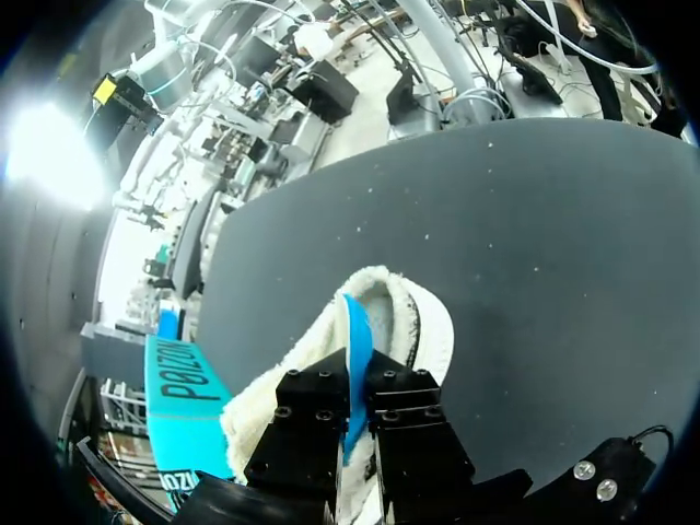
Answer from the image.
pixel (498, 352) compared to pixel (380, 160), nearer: pixel (498, 352)
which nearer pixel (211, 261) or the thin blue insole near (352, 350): thin blue insole near (352, 350)
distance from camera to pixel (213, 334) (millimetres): 418
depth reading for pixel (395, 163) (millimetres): 216
